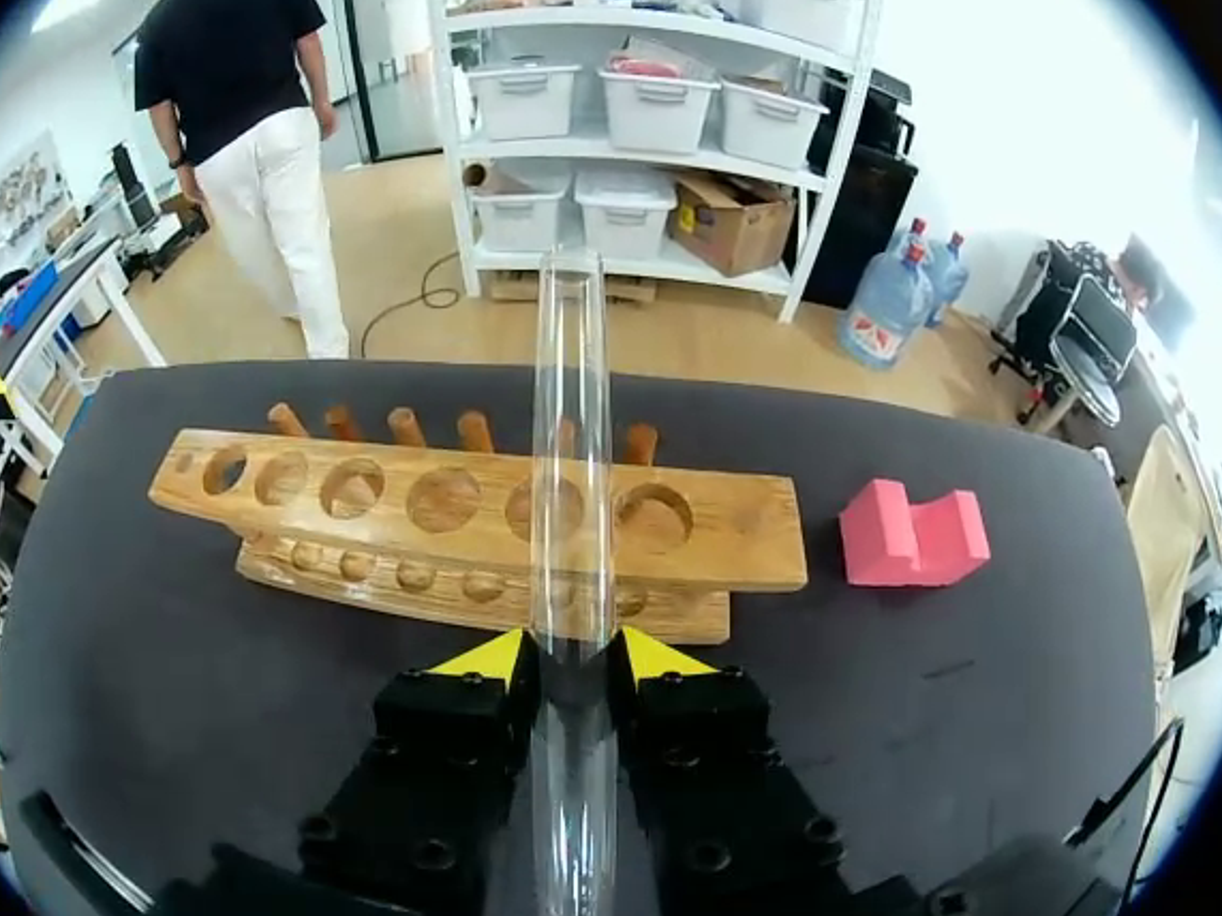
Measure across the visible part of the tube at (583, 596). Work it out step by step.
Real size ≈ 1.8 cm
Edge pixels: (531, 596), (613, 596)
Size in pixels = 613 - 531 = 82 px
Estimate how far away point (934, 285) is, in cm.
136.8
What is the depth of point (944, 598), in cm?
19.1
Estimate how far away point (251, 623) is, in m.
0.17
